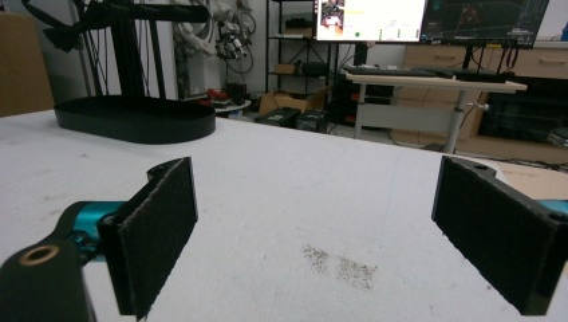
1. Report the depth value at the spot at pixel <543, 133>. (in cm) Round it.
Looks like 211 cm.
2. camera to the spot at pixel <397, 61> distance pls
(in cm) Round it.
275 cm or so.
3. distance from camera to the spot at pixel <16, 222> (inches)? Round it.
Somewhere near 9 in.
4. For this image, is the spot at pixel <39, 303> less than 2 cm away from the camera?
no
